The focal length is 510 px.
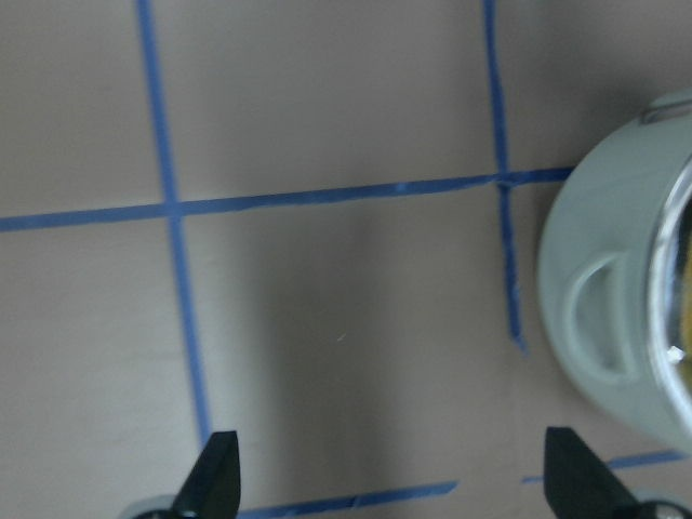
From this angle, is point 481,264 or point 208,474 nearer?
point 208,474

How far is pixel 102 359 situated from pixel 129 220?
0.343 ft

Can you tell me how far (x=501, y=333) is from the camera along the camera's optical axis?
1.300ft

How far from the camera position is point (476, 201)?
384mm

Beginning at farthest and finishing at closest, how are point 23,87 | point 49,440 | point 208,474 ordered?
point 49,440
point 23,87
point 208,474

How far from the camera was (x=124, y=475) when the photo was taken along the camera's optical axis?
1.252 feet

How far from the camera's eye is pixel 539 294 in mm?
392

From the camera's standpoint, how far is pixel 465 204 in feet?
1.257

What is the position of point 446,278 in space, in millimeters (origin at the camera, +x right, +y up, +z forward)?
(69, -16, 387)

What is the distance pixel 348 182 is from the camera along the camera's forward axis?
373mm

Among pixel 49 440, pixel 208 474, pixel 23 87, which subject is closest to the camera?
pixel 208 474

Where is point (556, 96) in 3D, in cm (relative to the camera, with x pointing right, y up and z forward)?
(15.1, 12.1, 38.1)

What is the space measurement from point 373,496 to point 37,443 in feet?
0.843

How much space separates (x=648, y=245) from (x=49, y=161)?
386mm

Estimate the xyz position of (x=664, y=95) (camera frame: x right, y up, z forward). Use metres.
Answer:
(0.223, 0.117, 0.364)

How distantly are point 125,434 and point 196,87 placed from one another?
260mm

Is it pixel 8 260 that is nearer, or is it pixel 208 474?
pixel 208 474

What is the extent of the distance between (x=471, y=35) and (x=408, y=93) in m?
0.063

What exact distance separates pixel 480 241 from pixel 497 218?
2.2 centimetres

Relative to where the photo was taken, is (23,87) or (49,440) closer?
(23,87)

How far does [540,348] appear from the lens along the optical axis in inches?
15.79

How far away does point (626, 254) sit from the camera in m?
0.284

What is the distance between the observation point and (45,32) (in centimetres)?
34.5
